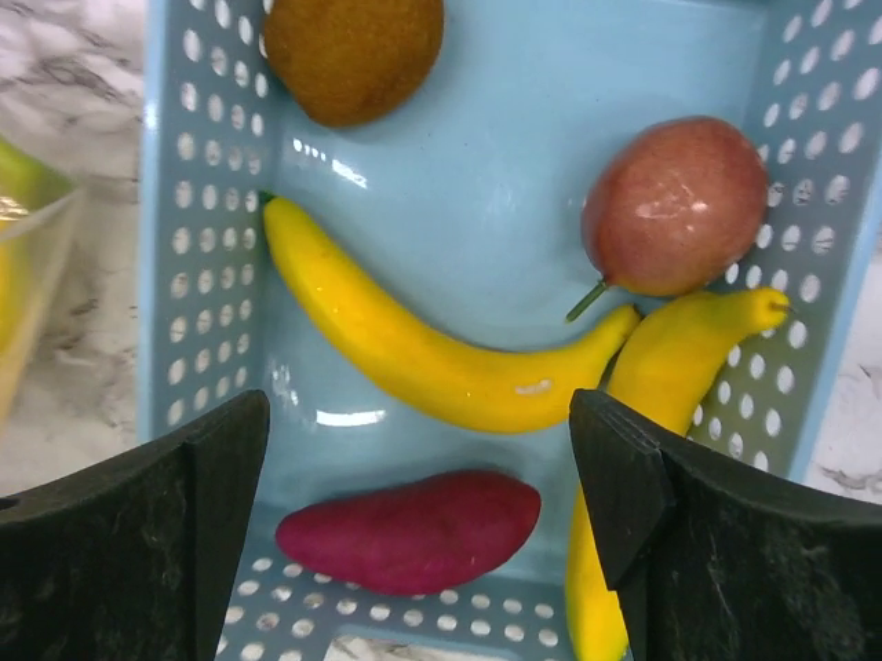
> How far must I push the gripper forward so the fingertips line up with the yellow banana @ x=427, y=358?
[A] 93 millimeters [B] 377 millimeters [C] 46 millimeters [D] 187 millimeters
C
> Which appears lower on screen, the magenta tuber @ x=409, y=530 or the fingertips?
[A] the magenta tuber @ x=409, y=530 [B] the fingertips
A
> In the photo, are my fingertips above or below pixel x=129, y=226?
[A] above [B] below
B
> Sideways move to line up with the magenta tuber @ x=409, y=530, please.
left: 7 millimeters
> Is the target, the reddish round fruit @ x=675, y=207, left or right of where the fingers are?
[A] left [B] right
B
